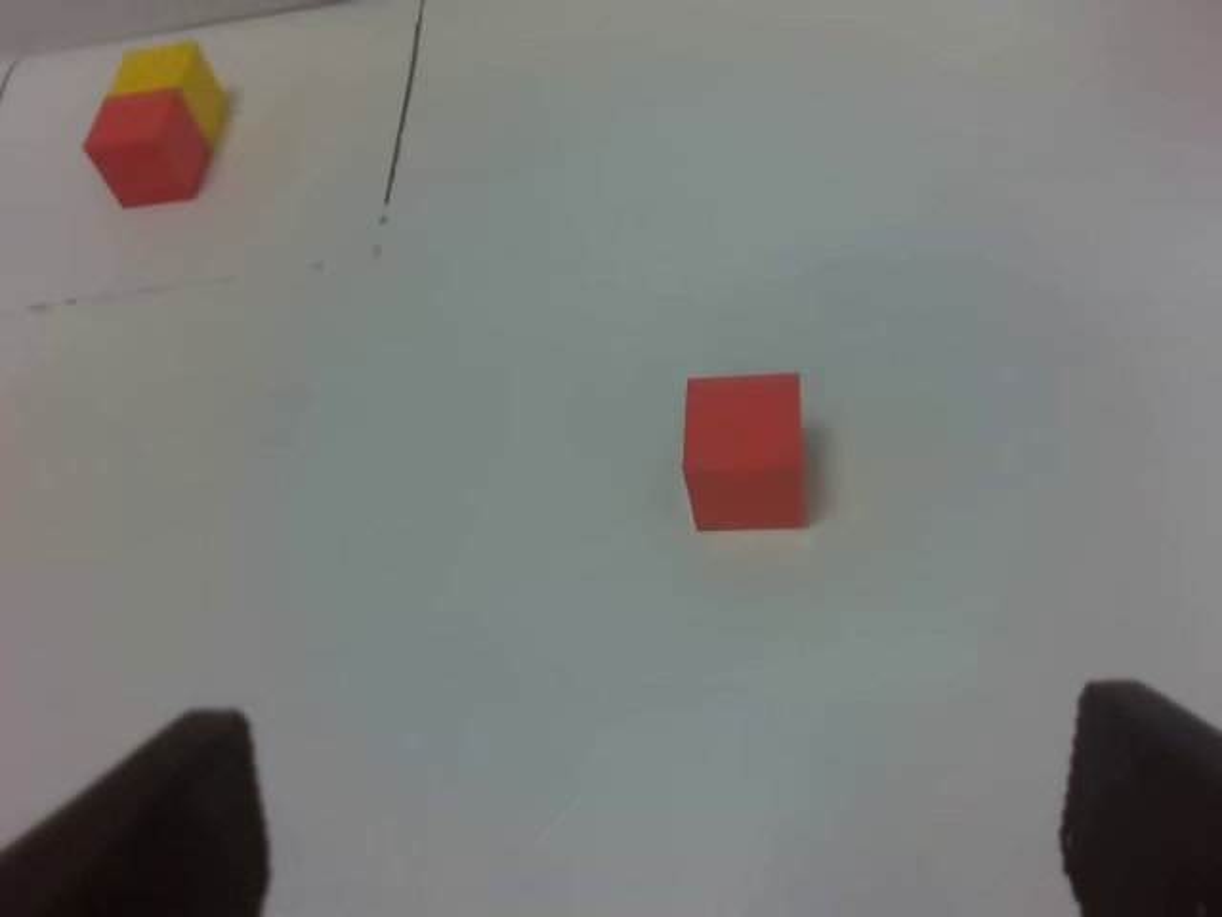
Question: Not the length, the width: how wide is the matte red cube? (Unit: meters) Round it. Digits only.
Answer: 0.04

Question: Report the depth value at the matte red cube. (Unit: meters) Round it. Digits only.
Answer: 0.40

